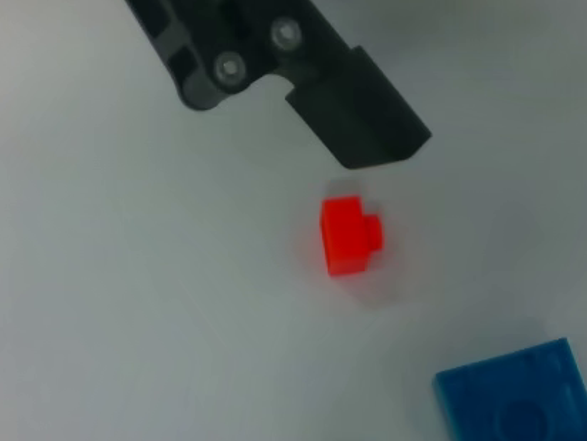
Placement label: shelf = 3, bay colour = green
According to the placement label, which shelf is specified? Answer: The label specifies shelf 3.
Distance from the lone red block at x=348, y=234 to pixel x=563, y=340? (Unit: m) Answer: 0.056m.
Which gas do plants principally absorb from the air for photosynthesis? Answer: Plants principally absorb carbon dioxide for photosynthesis.
Find the distance between pixel x=391, y=273 and the blue block at x=522, y=421. (Unit: m) Answer: 0.047m.
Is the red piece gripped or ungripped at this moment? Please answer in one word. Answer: Ungripped
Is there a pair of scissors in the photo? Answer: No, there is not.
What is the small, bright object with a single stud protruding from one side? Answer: It is a red toy building block.
depth of the blue block at x=522, y=421
(Unit: m) Answer: 0.198m.
